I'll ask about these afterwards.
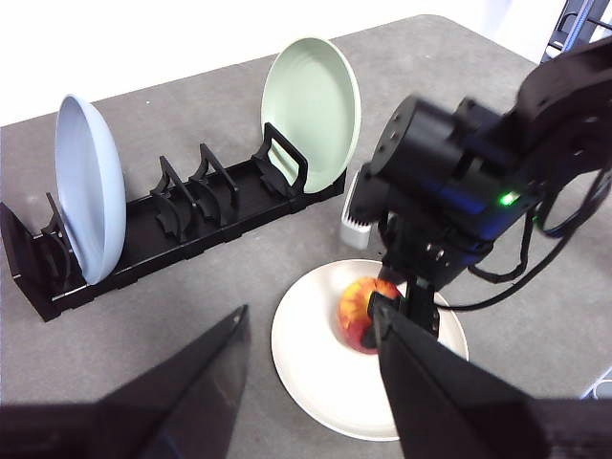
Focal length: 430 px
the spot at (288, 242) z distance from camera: 0.567 m
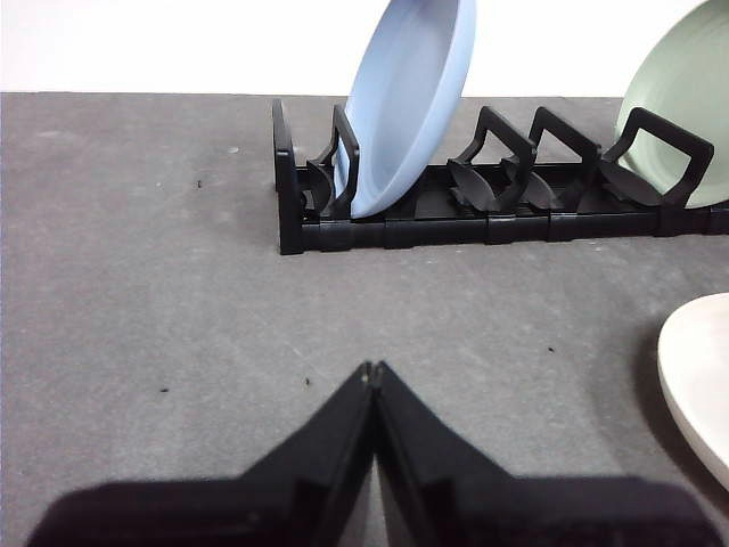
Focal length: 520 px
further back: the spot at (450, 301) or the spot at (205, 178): The spot at (205, 178)
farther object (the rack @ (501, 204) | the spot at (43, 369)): The rack @ (501, 204)
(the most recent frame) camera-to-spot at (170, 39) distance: 0.642 m
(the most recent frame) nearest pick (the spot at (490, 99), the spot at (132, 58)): The spot at (132, 58)
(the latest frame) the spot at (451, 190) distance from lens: 0.461 m
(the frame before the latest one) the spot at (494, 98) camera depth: 0.824 m
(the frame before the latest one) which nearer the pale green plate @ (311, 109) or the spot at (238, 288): The spot at (238, 288)
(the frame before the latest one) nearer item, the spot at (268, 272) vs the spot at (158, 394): The spot at (158, 394)
